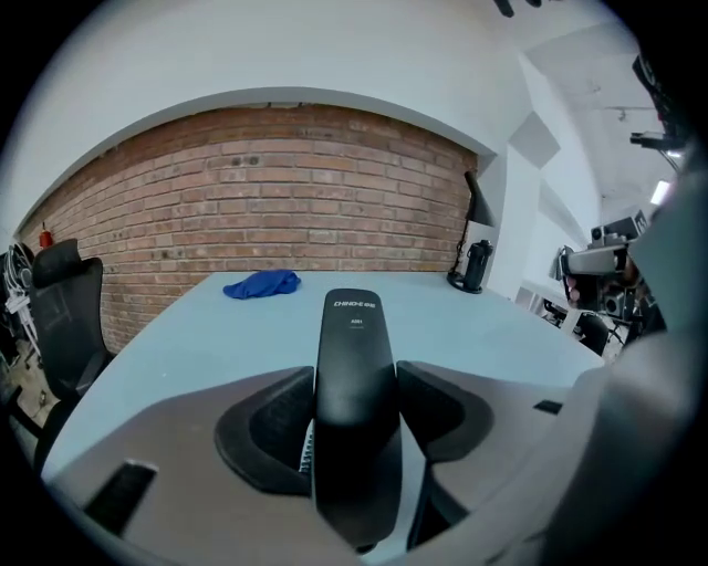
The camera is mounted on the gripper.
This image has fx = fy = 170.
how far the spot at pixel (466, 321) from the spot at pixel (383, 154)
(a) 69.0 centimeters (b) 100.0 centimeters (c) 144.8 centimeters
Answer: (a) 69.0 centimeters
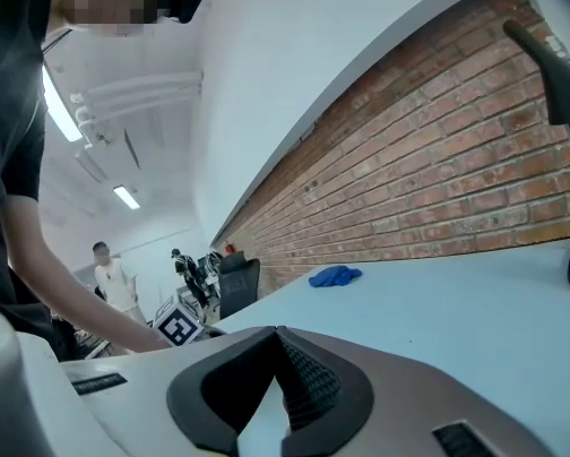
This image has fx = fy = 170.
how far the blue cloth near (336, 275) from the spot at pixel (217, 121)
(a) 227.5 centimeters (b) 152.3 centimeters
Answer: (b) 152.3 centimeters
